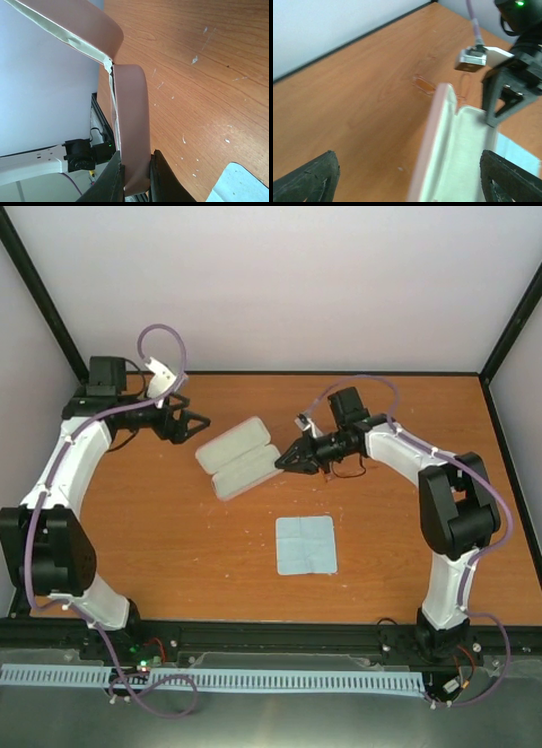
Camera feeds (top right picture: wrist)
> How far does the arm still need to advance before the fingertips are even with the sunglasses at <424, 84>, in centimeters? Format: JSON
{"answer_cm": 37.3}
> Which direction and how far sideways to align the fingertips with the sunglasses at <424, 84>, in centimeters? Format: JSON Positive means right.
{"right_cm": 4.6}
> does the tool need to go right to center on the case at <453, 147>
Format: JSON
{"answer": true}
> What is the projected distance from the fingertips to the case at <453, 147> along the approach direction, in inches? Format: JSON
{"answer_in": 4.3}
